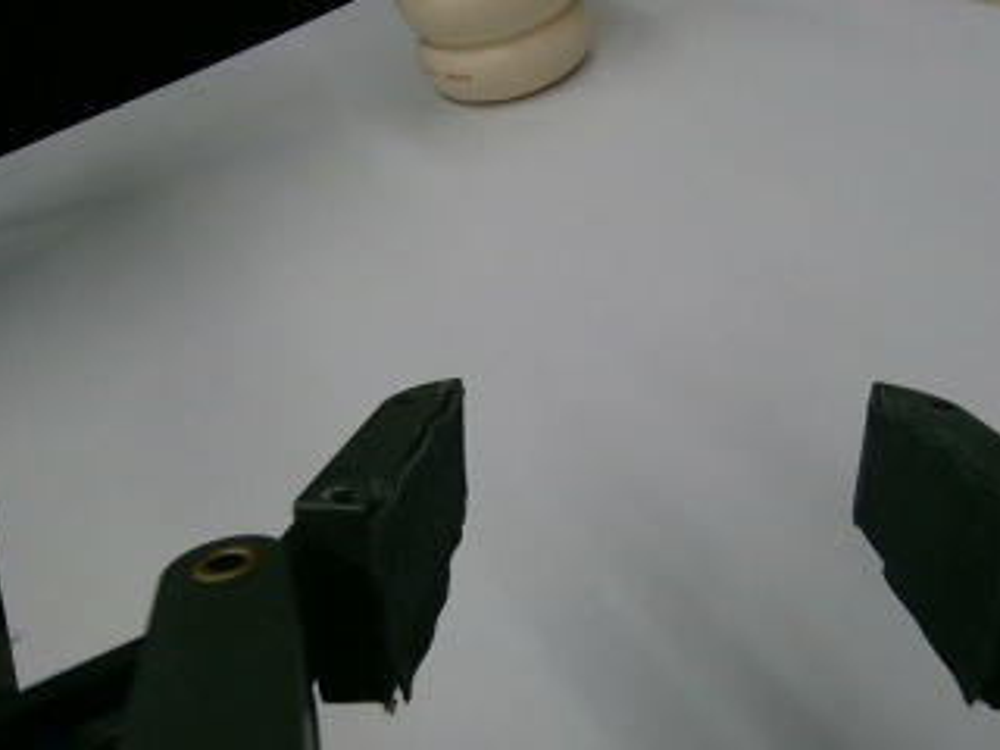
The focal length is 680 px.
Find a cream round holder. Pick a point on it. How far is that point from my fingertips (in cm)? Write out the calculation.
Where the fingertips would meet: pixel (649, 414), depth ≈ 11.2 cm
Cream round holder: pixel (501, 48), depth ≈ 35.6 cm
Forward = object depth − fingertip depth = 35.6 − 11.2 = 24.4 cm
Right of the fingertips ≈ -5.8 cm
Down from the fingertips ≈ -17.8 cm
Straight-line distance = √(forward² + right² + down²) = √(24.4² + (-5.8)² + (-17.8)²) = 30.8 cm
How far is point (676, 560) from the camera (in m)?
0.187
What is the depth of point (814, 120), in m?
0.311
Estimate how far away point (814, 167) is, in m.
0.288
